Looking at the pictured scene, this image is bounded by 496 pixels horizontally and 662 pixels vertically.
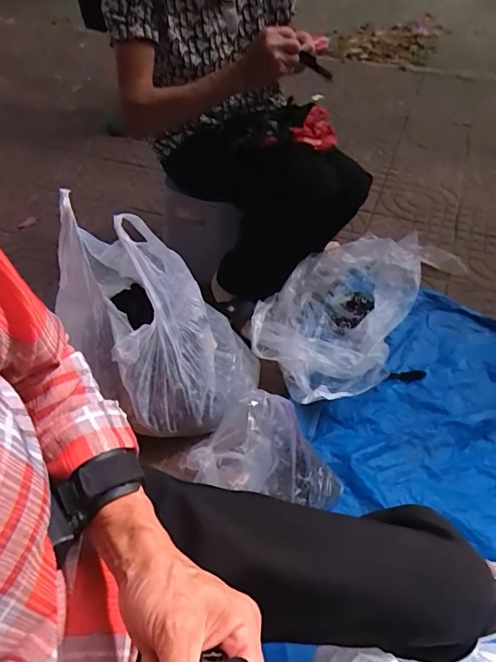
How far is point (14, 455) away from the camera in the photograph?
0.220 metres

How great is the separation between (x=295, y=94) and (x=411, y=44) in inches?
78.04

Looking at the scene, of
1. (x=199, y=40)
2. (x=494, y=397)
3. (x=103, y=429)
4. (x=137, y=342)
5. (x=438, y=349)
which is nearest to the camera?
(x=103, y=429)

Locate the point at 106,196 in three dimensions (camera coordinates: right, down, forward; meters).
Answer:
(-0.468, -0.446, 1.516)

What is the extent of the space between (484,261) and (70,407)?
52.10 inches

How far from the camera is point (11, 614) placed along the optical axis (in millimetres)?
224

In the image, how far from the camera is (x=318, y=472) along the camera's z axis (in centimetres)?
77.9

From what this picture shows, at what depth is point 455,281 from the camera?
125.8 centimetres

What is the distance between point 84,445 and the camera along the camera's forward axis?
13.09 inches

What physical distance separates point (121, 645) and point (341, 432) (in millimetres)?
665

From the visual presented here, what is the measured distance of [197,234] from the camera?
116.9 cm

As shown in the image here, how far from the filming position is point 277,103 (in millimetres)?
987

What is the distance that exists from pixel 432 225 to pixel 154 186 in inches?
34.99

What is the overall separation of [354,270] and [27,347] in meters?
0.930

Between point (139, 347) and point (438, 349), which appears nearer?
point (139, 347)

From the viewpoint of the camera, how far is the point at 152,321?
74.1cm

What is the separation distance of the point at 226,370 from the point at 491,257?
930mm

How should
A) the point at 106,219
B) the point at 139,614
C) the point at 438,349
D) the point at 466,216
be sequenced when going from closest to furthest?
the point at 139,614, the point at 438,349, the point at 466,216, the point at 106,219

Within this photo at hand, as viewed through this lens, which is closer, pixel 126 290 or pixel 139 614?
pixel 139 614

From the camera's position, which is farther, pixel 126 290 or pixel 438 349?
pixel 438 349

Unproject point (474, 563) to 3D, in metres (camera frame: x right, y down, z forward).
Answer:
(0.183, 0.188, 0.371)

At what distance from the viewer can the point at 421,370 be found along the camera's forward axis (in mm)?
1030

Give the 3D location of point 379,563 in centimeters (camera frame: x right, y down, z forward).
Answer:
(10.8, 19.0, 37.6)
